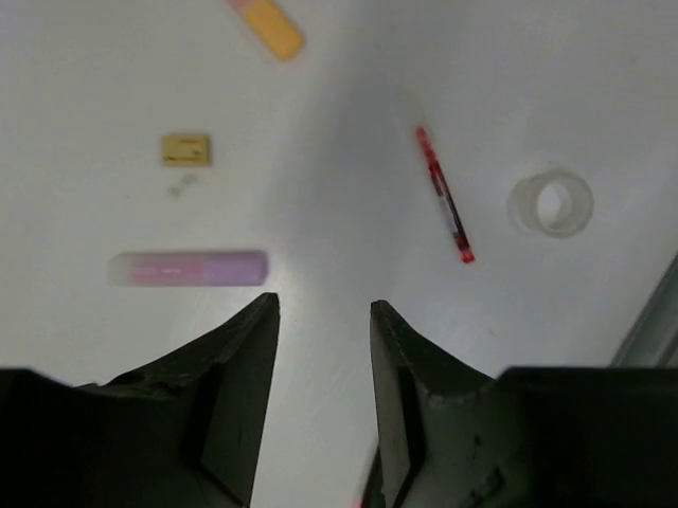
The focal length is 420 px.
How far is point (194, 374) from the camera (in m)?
0.076
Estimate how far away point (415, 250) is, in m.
0.335
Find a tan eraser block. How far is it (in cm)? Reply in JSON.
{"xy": [186, 148], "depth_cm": 30.5}
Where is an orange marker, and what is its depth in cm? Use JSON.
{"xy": [270, 23], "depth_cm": 29.3}
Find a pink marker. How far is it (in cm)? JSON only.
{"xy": [188, 268], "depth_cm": 32.7}
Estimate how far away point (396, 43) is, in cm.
31.3
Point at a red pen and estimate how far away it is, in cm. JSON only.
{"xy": [442, 197], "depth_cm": 32.5}
